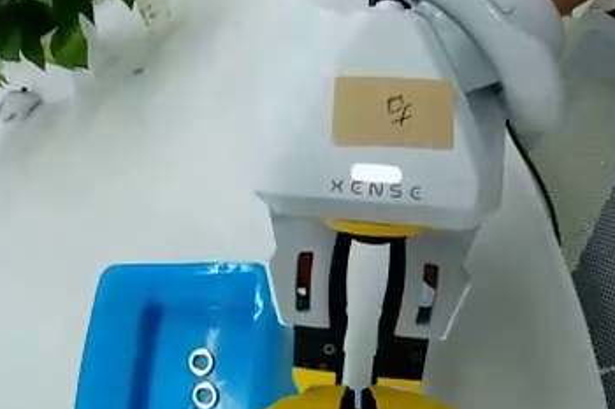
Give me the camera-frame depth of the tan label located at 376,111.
0.076 m
